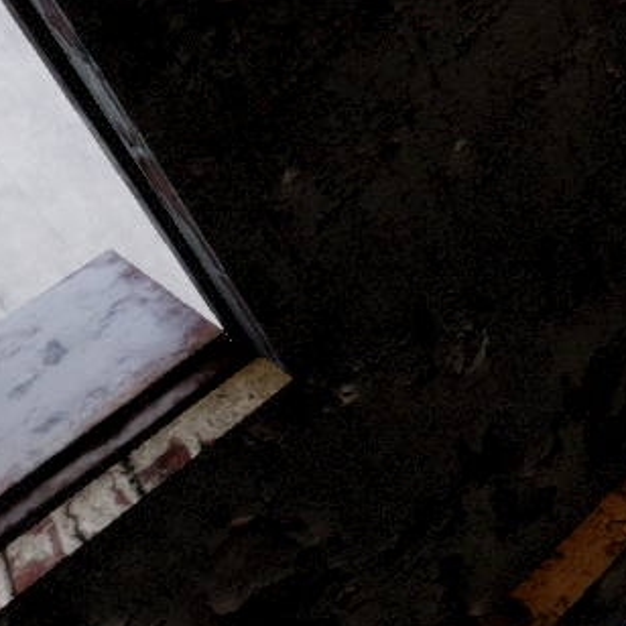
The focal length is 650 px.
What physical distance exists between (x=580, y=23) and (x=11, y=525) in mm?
2056

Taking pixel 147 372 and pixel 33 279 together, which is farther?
pixel 33 279

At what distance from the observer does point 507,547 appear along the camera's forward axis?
8.17 feet

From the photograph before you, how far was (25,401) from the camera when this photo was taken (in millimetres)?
2150

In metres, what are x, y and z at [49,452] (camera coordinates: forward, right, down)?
(1.84, -0.70, 0.39)

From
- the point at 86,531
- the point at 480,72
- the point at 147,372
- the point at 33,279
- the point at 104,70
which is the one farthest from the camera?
the point at 33,279

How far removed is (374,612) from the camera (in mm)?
2186

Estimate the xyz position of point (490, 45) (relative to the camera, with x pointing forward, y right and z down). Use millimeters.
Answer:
(1787, 476, -684)

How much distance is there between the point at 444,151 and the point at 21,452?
4.67 ft

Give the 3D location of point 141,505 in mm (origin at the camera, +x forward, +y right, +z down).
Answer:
(1632, -418, 482)

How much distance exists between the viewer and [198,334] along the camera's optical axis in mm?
2023

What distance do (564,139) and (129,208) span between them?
1026 centimetres

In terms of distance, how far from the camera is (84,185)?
1115cm

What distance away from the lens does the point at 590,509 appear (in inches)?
108

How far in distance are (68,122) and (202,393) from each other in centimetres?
996

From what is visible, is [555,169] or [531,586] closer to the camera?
[555,169]

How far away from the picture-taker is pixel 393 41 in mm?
1648

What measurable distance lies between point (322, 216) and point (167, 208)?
14.3 inches

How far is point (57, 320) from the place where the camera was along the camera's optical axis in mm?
2565

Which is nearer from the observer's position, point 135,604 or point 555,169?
point 135,604

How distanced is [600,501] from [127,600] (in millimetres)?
2117

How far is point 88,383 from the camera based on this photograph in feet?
6.79

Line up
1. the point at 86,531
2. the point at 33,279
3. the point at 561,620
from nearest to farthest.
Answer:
the point at 86,531, the point at 561,620, the point at 33,279
